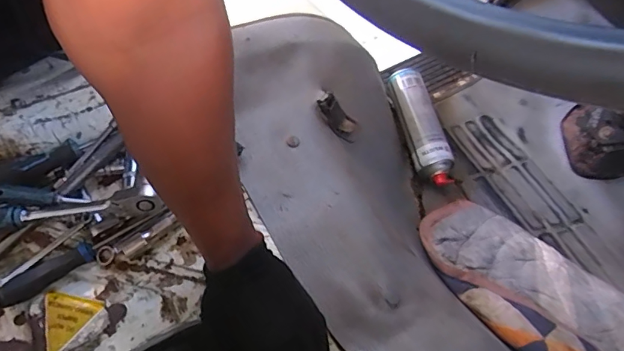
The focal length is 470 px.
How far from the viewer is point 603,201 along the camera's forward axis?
2.542 feet

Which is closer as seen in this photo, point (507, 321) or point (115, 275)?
point (115, 275)

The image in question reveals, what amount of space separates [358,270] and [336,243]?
37mm

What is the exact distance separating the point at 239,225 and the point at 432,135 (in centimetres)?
46.8

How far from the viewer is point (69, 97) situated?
566 mm

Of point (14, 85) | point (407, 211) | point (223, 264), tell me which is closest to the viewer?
point (223, 264)

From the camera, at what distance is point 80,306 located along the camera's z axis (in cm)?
47.9

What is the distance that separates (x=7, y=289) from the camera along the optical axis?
469 mm

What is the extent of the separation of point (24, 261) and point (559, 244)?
755 millimetres

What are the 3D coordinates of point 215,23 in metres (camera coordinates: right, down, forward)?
(-0.056, -0.089, 0.271)

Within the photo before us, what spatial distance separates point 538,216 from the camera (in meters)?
0.777

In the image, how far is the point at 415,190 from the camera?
798 mm

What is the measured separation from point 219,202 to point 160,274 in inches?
6.55

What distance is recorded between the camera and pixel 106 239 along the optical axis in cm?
51.2

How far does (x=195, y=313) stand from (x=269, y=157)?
0.656 ft

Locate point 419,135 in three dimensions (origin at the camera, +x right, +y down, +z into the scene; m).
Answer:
(0.185, -0.069, 0.798)

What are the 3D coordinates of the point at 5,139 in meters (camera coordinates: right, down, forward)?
(-0.364, -0.042, 0.552)

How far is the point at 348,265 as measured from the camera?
494mm

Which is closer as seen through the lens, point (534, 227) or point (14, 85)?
point (14, 85)

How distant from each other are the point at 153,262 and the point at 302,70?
30.9 cm

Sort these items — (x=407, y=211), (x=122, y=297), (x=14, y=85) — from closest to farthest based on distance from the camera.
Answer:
1. (x=122, y=297)
2. (x=14, y=85)
3. (x=407, y=211)

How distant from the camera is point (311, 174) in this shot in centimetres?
55.5
